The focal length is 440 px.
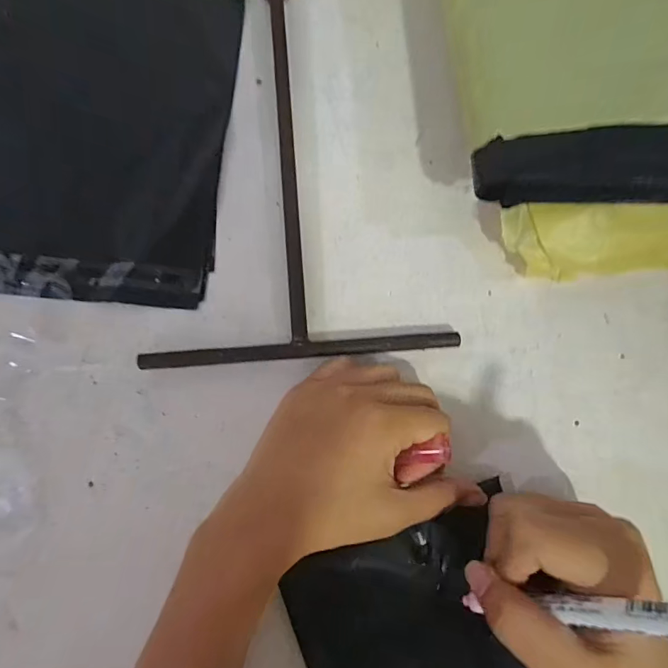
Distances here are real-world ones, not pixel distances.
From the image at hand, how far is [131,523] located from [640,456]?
28.7 centimetres

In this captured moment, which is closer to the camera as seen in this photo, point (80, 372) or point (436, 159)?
point (80, 372)

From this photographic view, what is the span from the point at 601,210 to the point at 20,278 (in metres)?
0.334

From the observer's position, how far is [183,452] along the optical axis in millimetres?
243

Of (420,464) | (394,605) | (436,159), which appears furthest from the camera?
(436,159)

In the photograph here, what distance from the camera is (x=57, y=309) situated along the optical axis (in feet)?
0.831

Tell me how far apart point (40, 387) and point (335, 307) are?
0.578ft

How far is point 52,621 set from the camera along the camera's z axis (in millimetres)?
224

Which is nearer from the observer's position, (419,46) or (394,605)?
(394,605)

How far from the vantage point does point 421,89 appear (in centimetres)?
29.4

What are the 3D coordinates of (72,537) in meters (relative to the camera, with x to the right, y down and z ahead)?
(-0.143, 0.111, 0.232)

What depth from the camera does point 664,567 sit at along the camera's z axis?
22.9 centimetres

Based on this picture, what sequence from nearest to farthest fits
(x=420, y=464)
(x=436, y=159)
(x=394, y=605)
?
(x=420, y=464)
(x=394, y=605)
(x=436, y=159)

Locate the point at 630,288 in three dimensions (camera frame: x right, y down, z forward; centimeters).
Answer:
(17.8, -2.7, 26.5)

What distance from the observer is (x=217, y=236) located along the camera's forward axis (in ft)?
0.885

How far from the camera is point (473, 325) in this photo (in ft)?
0.860

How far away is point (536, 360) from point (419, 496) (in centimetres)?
11.1

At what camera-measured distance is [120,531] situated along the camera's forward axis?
0.234 metres

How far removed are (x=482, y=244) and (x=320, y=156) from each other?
11.6 centimetres

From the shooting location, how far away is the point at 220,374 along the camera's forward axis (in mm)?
252

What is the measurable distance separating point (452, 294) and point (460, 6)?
15.8cm

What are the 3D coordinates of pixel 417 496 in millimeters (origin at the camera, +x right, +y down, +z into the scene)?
(40, 79, 208)
